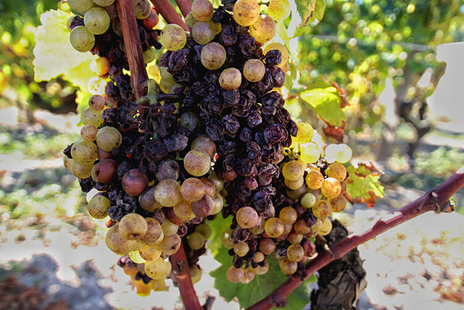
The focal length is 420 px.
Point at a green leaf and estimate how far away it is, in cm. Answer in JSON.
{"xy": [59, 52], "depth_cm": 30.7}
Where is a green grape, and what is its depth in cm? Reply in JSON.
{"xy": [120, 242], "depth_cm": 20.0}
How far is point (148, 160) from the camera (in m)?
0.202
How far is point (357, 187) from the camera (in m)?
0.337
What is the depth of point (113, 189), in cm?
21.5
